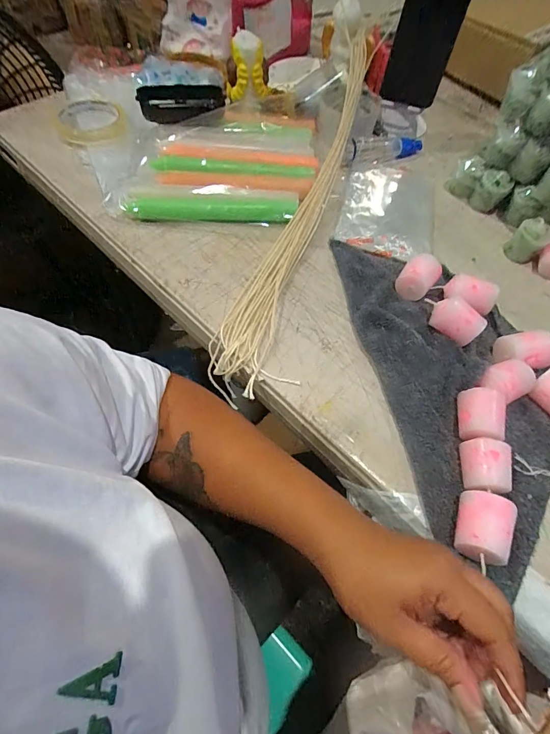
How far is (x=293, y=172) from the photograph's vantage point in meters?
0.481

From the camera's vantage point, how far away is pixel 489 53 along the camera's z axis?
0.709m

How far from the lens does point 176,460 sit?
0.967ft

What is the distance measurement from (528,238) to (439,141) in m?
0.240

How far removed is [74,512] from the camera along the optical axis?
183mm

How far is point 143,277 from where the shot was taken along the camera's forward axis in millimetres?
433

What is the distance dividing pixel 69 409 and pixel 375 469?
0.242m

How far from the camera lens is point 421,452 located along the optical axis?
12.51 inches

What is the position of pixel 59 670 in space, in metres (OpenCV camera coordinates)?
(-0.084, 0.118, 0.146)

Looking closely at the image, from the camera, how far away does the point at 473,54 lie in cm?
70.1

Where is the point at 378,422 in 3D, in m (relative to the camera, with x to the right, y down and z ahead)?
(0.094, 0.050, 0.342)

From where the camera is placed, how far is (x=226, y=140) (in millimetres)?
493

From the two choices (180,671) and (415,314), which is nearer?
(180,671)

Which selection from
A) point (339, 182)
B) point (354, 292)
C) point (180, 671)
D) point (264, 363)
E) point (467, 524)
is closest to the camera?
point (180, 671)

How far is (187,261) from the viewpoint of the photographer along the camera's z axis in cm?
42.2

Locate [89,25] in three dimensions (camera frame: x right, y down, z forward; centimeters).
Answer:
(-96.1, -177.0, 194.7)

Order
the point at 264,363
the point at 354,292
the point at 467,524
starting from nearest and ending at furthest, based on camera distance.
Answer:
the point at 467,524 < the point at 264,363 < the point at 354,292

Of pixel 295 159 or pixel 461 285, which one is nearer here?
pixel 461 285

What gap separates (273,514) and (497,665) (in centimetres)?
15.0

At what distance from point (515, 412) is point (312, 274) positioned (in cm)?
24.8

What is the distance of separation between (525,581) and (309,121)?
0.590 m

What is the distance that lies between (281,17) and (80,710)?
2.654 ft

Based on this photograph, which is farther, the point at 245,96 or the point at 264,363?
the point at 245,96
